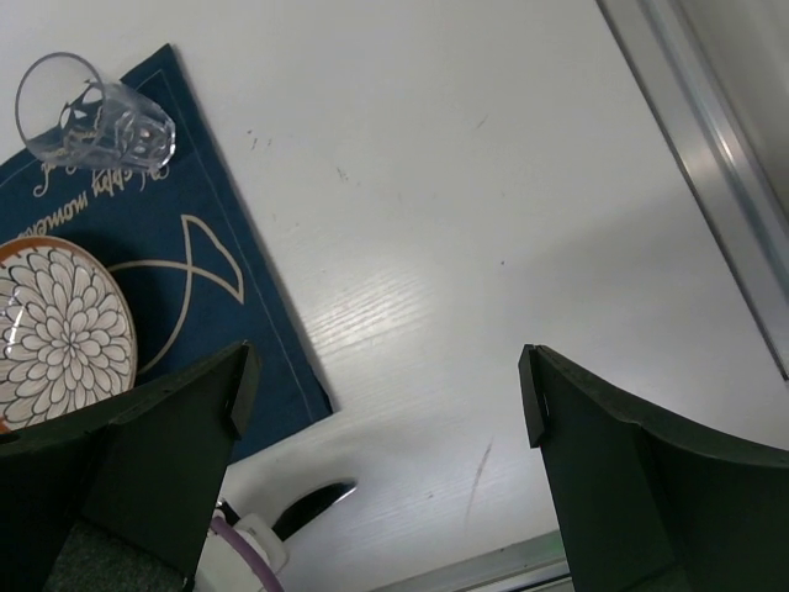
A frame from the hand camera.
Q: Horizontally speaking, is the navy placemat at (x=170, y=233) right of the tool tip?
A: no
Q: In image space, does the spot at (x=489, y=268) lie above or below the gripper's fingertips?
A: above
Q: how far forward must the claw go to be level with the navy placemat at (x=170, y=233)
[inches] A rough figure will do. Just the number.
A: 10
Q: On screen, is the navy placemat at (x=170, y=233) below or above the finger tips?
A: above
